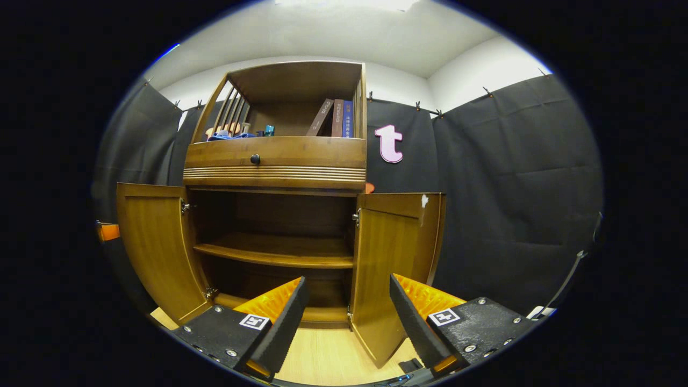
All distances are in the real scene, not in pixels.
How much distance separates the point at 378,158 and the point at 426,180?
0.391m

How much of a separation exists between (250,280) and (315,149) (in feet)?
2.620

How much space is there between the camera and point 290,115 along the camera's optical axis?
799mm

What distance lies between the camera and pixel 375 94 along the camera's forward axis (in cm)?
114.9

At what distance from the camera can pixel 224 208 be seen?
650mm

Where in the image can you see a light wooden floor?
(322, 357)

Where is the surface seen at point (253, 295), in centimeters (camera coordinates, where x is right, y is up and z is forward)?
(-40.6, -49.4, 55.9)

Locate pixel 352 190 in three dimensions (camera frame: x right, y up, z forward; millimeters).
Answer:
(19, 22, 448)

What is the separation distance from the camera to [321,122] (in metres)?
0.635

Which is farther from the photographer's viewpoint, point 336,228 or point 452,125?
point 452,125

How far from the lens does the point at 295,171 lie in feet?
1.352

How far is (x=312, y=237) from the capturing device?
2.486 feet

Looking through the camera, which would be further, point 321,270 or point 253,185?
point 321,270

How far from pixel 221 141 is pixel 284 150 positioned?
0.670 ft

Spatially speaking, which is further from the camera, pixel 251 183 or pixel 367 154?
pixel 367 154

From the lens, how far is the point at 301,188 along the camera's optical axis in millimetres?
424

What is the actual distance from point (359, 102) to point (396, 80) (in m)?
1.946

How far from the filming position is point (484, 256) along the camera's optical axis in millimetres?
675
